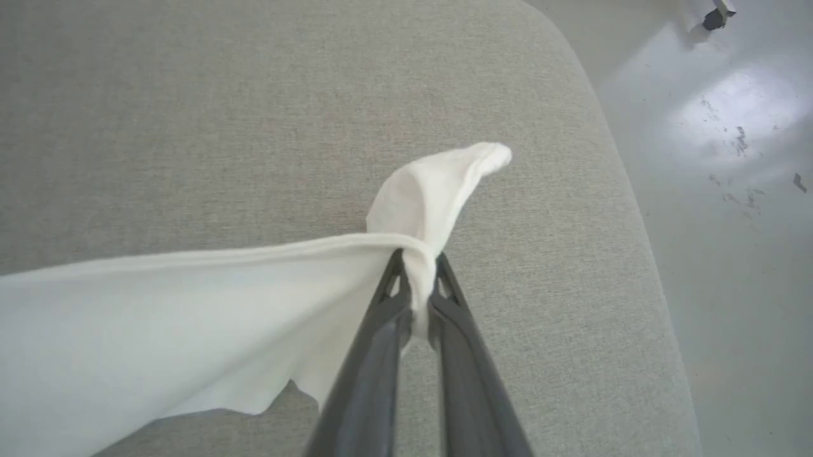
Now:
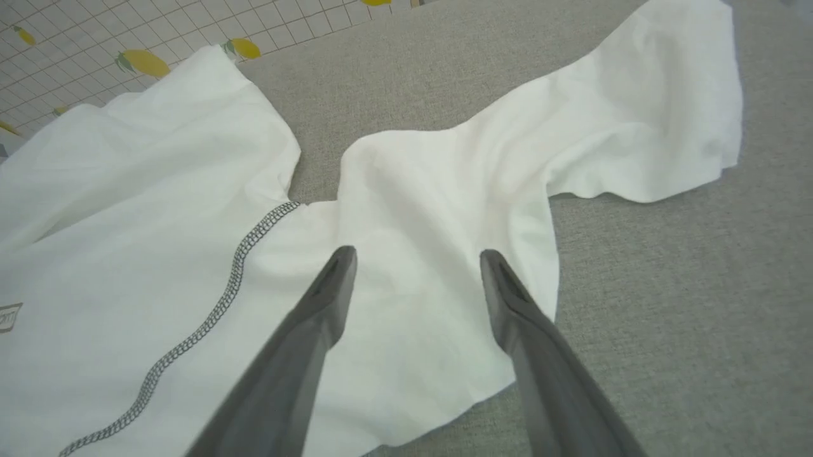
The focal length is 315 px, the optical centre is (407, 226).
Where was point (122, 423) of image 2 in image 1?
out of view
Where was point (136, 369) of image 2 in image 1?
out of view
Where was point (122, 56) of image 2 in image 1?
out of view
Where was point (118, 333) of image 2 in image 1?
out of view
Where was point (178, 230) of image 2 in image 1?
out of view
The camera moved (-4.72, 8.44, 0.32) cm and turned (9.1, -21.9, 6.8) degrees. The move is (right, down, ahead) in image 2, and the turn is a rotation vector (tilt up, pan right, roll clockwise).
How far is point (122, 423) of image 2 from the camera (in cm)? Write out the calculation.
Same point in image 1: out of view, so can't triangulate
Estimated depth ≈ 15.8 cm
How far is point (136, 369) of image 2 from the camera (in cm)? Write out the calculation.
Same point in image 1: out of view, so can't triangulate
Estimated depth ≈ 17.0 cm
